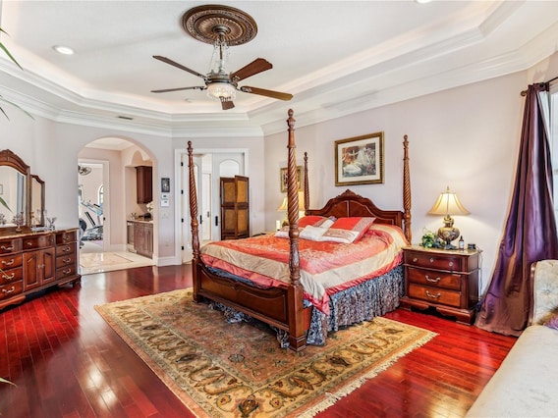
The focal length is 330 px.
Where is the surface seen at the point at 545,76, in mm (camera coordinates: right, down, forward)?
(2585, -1289, 3126)

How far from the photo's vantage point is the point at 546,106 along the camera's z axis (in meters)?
3.10

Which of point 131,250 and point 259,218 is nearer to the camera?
point 259,218

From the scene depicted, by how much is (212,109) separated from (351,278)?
13.9 feet

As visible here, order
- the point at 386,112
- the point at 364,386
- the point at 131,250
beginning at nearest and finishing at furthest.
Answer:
the point at 364,386, the point at 386,112, the point at 131,250

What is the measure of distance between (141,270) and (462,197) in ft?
18.0

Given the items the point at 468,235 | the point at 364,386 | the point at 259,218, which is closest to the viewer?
the point at 364,386

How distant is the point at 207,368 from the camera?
8.75 feet

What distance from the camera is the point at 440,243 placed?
3741 millimetres

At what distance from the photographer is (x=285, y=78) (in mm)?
4812

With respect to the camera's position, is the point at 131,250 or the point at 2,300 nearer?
the point at 2,300

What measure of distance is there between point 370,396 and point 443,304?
178 centimetres

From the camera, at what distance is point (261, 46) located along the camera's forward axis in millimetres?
3793

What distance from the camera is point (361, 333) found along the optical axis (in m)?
3.25

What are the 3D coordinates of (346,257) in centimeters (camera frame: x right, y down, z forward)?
(68, 49, 333)

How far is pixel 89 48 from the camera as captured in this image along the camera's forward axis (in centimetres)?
384

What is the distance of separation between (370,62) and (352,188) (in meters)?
1.82

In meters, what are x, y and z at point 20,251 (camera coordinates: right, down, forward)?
(-3.28, 0.54, 4.35)

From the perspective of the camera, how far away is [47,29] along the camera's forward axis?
11.3 feet

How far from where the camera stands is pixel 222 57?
362cm

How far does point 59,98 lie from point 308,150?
12.5ft

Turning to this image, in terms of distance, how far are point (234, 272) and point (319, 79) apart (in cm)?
291

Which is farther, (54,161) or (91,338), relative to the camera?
(54,161)
